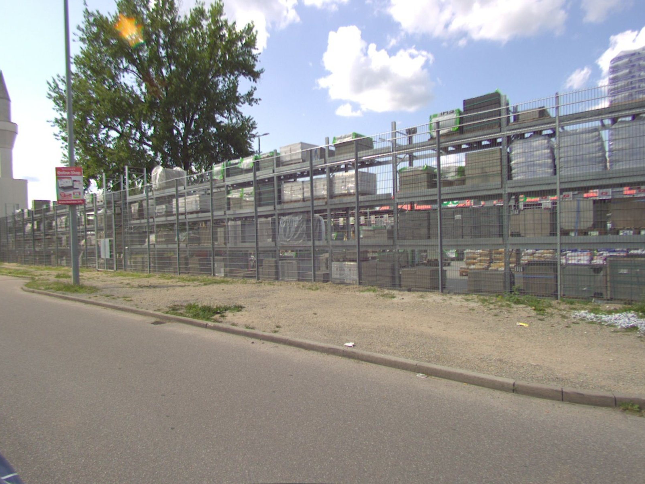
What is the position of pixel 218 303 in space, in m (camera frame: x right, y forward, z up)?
(-2.46, 9.36, -1.41)

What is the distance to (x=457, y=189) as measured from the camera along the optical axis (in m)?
10.1

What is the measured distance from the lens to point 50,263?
26871mm

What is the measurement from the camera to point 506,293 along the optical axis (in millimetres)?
8161

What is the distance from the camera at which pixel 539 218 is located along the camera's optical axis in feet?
29.6

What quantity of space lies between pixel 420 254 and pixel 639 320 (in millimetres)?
4631

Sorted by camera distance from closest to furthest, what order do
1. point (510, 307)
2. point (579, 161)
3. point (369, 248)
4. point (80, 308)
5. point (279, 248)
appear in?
point (510, 307) → point (579, 161) → point (80, 308) → point (369, 248) → point (279, 248)

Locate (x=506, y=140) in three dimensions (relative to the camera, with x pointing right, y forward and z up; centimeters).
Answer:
(419, 949, 224)

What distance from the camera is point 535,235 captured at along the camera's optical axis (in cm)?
904

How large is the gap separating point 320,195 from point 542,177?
6220mm

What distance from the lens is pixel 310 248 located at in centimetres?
1269

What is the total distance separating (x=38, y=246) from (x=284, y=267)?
24.6 meters

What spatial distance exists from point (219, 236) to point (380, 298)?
28.1ft

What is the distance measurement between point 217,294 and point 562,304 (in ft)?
25.7

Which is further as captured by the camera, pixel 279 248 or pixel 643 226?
pixel 279 248

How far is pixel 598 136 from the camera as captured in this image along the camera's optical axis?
807 centimetres

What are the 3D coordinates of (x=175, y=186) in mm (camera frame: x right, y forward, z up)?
(-6293, 16769, 2312)

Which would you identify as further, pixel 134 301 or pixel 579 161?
pixel 134 301

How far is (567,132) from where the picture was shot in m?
8.85

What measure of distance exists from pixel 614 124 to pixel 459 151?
3.50 metres

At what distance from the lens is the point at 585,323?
6110 millimetres

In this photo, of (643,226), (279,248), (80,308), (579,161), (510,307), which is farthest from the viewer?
(279,248)

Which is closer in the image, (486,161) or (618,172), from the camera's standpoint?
(618,172)
